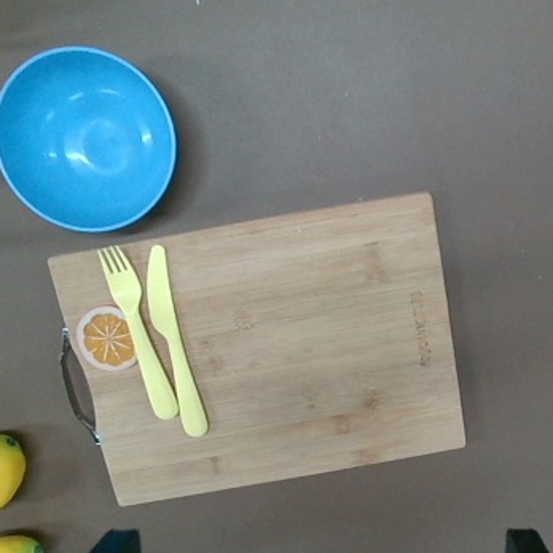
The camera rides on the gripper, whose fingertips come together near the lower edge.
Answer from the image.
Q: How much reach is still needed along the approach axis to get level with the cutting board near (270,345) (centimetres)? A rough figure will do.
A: 38 centimetres
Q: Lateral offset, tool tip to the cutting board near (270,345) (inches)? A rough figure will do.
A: left by 3 inches
